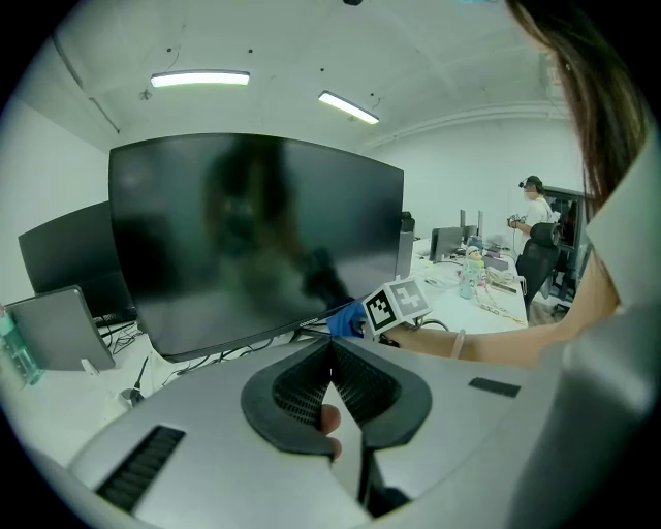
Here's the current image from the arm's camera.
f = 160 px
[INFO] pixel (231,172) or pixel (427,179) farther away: pixel (427,179)
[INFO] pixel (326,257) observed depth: 0.312 m
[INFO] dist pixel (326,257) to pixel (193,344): 0.298 m
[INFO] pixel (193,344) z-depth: 0.202 m
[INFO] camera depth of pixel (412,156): 2.529 m
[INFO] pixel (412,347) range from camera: 0.220 m
